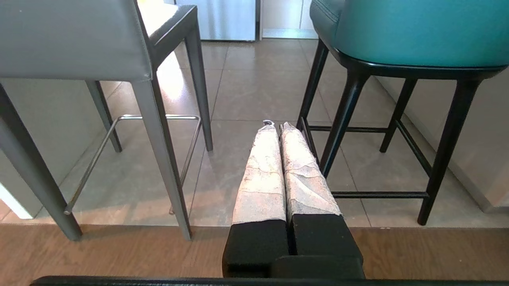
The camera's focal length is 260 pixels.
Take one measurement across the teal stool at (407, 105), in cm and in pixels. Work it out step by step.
Real size ≈ 46.7 cm
Edge pixels: (305, 93), (467, 113)
Apparent size = √((467 - 305)² + (113 - 93)²) = 163 px
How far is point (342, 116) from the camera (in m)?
0.635
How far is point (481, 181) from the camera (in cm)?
82.6
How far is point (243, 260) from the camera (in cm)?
6.8
